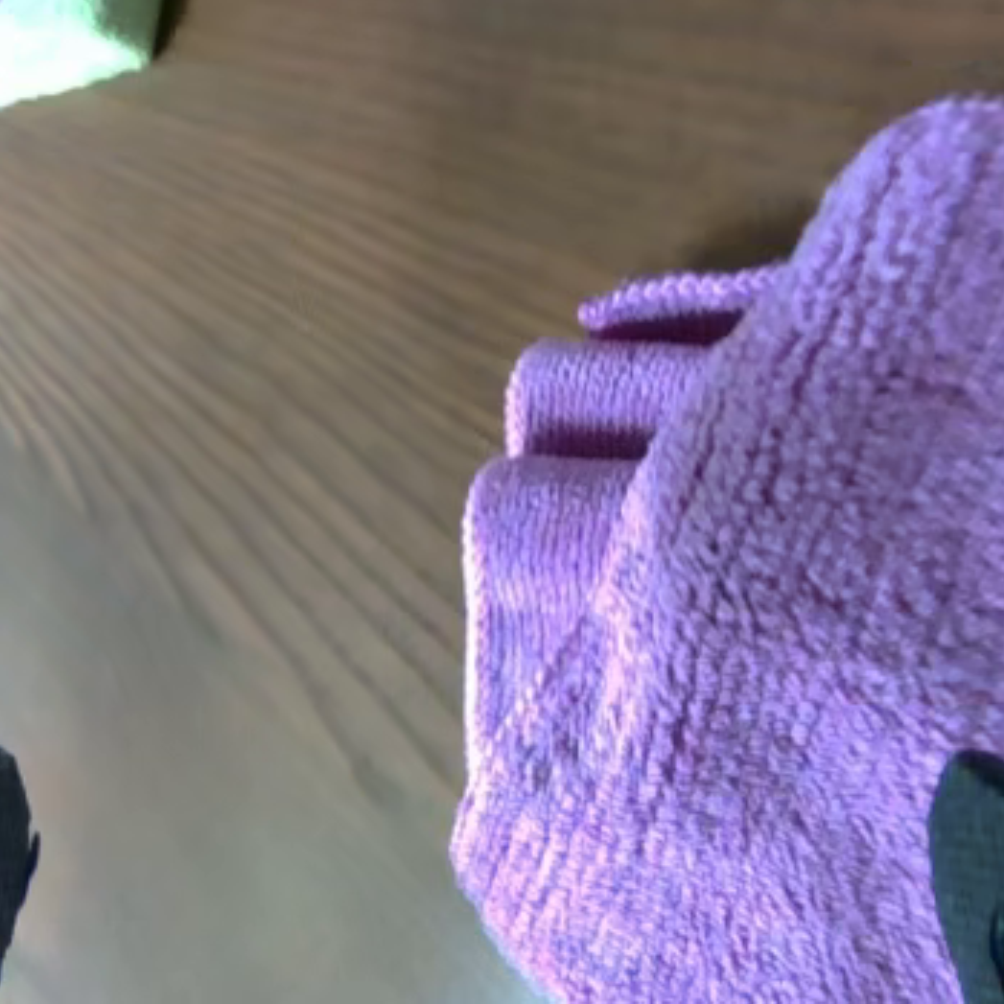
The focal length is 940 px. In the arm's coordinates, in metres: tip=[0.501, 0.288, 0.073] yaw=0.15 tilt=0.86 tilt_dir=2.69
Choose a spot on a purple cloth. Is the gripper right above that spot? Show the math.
Purple cloth: pixel (976, 516)
Going straight down, the gripper lands at: (719, 732)
Error right in the image ~ 0.031 m
Error up in the image ~ 0.032 m
Image right, in the arm's axes = (cos(yaw), sin(yaw)) = (cos(0.15), sin(0.15)) = (0.989, 0.149)
Image up, in the arm's axes = (-sin(yaw), cos(yaw)) = (-0.149, 0.989)
Move = error right * image right + error up * image up = 0.031 * (0.989, 0.149) + 0.032 * (-0.149, 0.989) = (0.026, 0.036) m
Target = tip + move = (0.501, 0.288) + (0.026, 0.036) = (0.527, 0.324) m
Distance to move = sqrt(0.026**2 + 0.036**2) = 0.044 m
Lined up (within 0.02 m)? 0.044 >= 0.02, so no
